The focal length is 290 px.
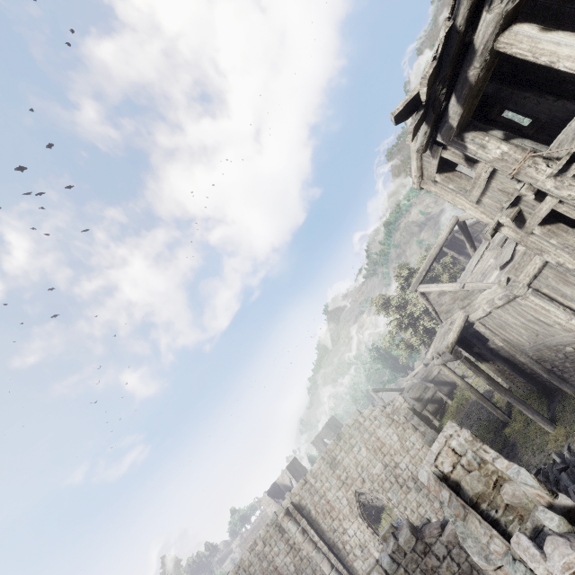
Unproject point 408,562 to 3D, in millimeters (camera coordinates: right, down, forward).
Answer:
(3714, 8463, 8836)

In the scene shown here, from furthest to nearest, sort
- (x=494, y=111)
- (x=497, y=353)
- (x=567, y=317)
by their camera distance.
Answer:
(x=497, y=353)
(x=567, y=317)
(x=494, y=111)

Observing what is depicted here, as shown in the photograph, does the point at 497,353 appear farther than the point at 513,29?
Yes

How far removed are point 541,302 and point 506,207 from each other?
5419 millimetres

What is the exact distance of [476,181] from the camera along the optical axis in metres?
7.50

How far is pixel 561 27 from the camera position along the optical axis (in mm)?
5766

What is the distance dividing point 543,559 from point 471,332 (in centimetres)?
1497

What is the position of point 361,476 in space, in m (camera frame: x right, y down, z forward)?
(4.62, 11.80, 17.94)

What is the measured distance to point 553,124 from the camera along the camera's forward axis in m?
8.63

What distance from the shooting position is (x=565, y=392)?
14094 mm

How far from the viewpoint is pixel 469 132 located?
6621mm

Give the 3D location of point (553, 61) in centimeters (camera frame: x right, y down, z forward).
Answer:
(417, -353, 450)

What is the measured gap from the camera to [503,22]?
15.0 feet

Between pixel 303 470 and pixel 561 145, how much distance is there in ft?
171

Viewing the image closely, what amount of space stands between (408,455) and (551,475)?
8.14m

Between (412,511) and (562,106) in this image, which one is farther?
(412,511)

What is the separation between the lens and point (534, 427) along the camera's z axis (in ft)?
47.2

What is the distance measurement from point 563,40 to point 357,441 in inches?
777

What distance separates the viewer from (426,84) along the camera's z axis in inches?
205

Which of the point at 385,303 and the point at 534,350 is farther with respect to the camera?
the point at 385,303

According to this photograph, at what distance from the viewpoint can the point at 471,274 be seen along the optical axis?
13.1 metres

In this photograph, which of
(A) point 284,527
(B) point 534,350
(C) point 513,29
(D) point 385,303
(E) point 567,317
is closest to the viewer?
(C) point 513,29

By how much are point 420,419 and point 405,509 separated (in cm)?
515
